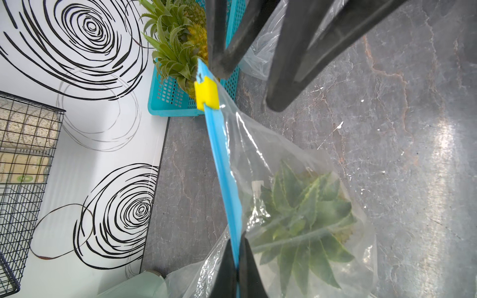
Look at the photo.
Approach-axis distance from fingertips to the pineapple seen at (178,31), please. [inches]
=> Measured along the approach axis, the fingertips are short of the pineapple seen at (178,31) by 12 in.
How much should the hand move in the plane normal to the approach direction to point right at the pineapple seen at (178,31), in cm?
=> The sideways and vertical offset from the gripper's axis to the pineapple seen at (178,31) is 11 cm left and 13 cm up.
